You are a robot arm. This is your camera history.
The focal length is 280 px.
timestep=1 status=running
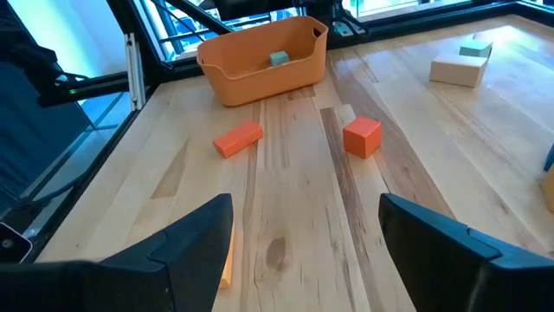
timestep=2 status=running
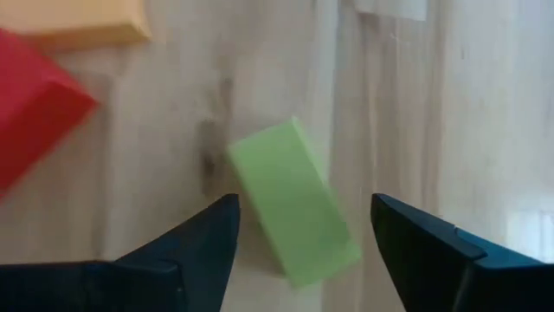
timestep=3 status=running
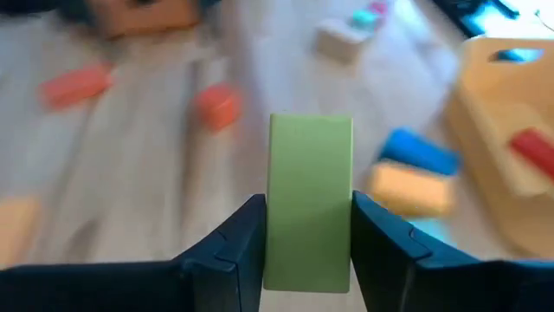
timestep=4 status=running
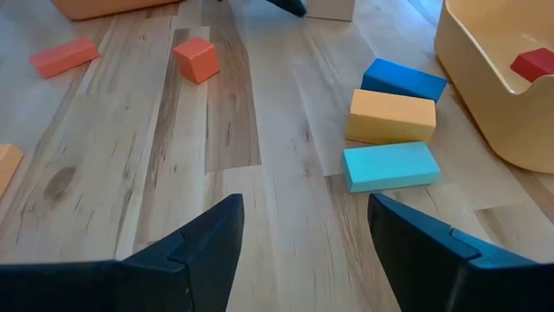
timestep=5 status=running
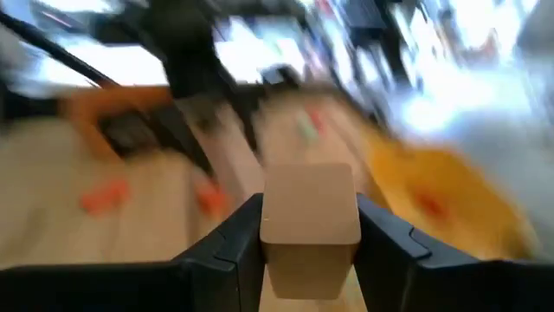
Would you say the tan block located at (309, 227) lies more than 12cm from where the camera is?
Nope.
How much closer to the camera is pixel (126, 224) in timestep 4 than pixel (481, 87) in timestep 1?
18.4cm.
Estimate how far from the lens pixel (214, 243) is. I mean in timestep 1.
Roughly 8.7cm.
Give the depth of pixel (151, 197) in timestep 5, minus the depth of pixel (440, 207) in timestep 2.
29.5cm.
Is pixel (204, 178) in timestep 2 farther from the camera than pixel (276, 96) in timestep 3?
Nope.
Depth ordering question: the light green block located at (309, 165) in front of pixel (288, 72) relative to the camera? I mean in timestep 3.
Yep.
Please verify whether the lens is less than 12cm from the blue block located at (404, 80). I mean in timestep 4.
Nope.
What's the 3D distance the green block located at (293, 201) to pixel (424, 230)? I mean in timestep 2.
Roughly 4.7cm.
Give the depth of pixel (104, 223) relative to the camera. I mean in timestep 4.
Roughly 19.0cm.
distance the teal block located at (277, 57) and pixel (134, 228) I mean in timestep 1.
Roughly 35.8cm.
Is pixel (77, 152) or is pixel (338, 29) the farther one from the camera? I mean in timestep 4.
Pixel (338, 29).
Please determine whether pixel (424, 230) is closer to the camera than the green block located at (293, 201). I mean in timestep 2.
Yep.
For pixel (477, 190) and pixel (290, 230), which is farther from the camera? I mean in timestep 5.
Pixel (477, 190).
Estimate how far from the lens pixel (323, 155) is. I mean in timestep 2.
Roughly 12.3cm.
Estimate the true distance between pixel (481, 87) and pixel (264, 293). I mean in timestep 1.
Roughly 37.6cm.
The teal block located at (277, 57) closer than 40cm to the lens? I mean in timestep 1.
Nope.
